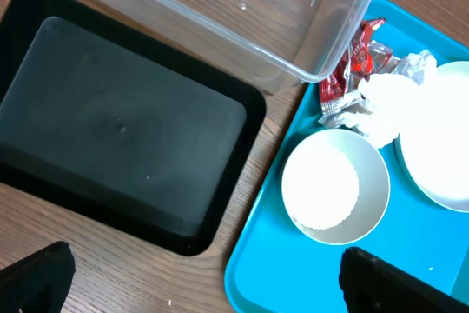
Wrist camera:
How far should I advance the hand so its fingertips are level with the small pale ceramic bowl at 360,223? A rough figure will do. Tell me briefly.
Answer:
Estimated 18 centimeters.
How far do the fingertips need to slide left or right to match up with the teal tray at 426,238? A rough figure will do. Tell me briefly.
Answer:
28 centimeters to the right, roughly.
To grab the small pale ceramic bowl at 360,223, do I steer left or right? Tell me briefly.
Answer:
Right, that's it.
Give the distance from the end effector fingertips to the white plate at 441,140. A rough figure will do. Tell me briefly.
Answer:
Looks like 41 centimeters.
In the direction the gripper is pointing, how far off is the teal tray? A rough figure will do. Tell me briefly.
Answer:
About 20 centimeters along the axis.
